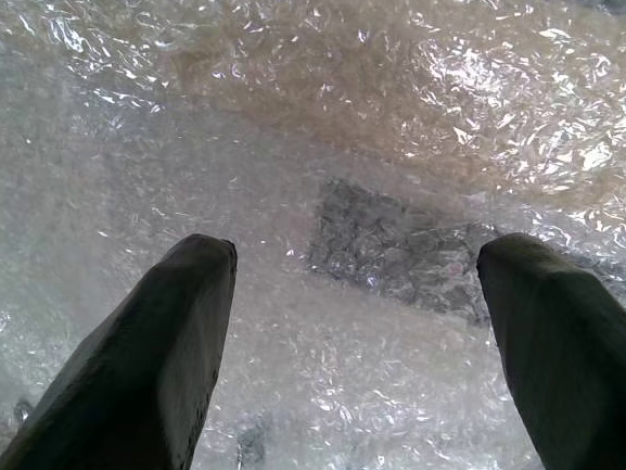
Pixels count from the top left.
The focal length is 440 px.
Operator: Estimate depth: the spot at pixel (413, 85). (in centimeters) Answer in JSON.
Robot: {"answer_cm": 12.4}
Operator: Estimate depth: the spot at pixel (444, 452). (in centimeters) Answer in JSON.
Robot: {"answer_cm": 19.6}
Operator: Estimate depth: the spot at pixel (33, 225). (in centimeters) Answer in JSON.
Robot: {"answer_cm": 19.0}
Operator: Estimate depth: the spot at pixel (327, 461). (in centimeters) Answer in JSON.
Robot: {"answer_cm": 21.8}
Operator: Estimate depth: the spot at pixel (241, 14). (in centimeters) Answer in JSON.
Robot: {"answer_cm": 12.4}
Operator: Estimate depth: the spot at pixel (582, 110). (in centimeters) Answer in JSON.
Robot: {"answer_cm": 12.3}
